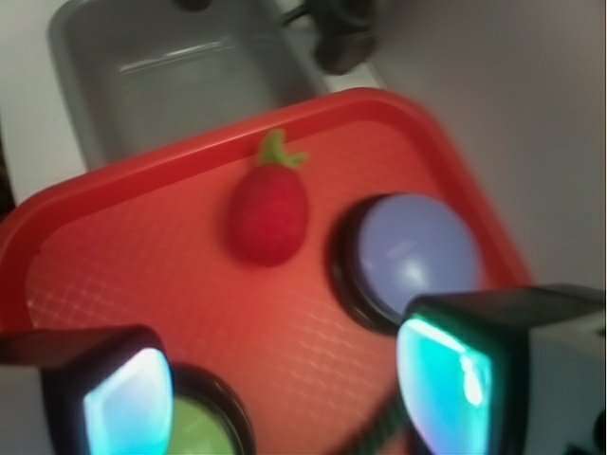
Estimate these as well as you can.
> Find the distance between the light green button @ (205, 431) and the purple button @ (416, 254). Give it in centimetres. No need to be exact.
13
> distance from camera to the grey bin @ (180, 72)? Give it in centimetres. No need to be exact.
26
> Say which is nearer to the lens: the light green button @ (205, 431) or the purple button @ (416, 254).
light green button
> how far away is pixel (221, 116) from the camera in this shot
Give it in centimetres. No need to be exact.
26
> Depth of pixel (247, 154) from the viewer? Give it in centimetres. No need to be exact.
19
> How far is pixel (366, 42) from where the picture was taken? Give it in centimetres. No need to be exact.
21
> What's the range from the camera to pixel (255, 219)? Give it in centimetres. No need to be exact.
15
